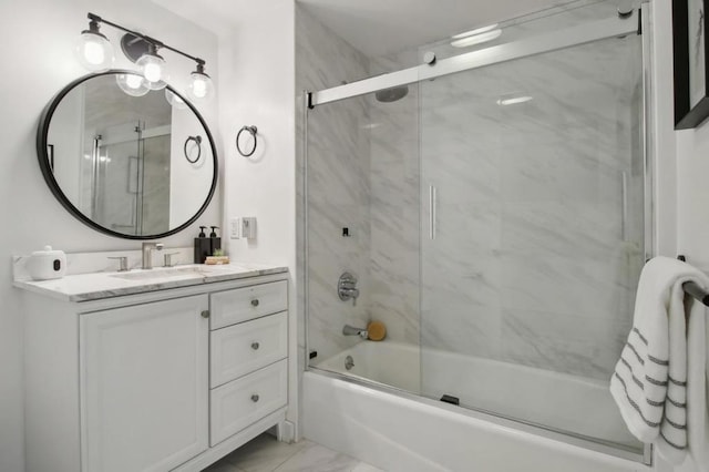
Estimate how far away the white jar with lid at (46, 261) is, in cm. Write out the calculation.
Edges: (26, 263), (66, 263)
True span ≈ 16.7 cm
Span in pixels = 66 − 26 = 40 px
Focal length ≈ 340 px
Depth = focal length × true span / span in pixels = 340 × 16.7 / 40 = 141.9 cm
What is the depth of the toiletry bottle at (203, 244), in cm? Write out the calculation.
Edges: (202, 225), (202, 263)
True span ≈ 23.2 cm
Span in pixels = 263 − 225 = 38 px
Depth = focal length × true span / span in pixels = 340 × 23.2 / 38 = 207.6 cm
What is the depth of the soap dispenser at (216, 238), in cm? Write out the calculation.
Edges: (213, 225), (214, 255)
True span ≈ 18.4 cm
Span in pixels = √((214 − 213)² + (255 − 225)²) = 30 px
Depth = focal length × true span / span in pixels = 340 × 18.4 / 30 = 208.5 cm
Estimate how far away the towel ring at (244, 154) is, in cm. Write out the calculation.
Edges: (246, 125), (246, 158)
True span ≈ 19.7 cm
Span in pixels = 158 − 125 = 33 px
Depth = focal length × true span / span in pixels = 340 × 19.7 / 33 = 203.0 cm
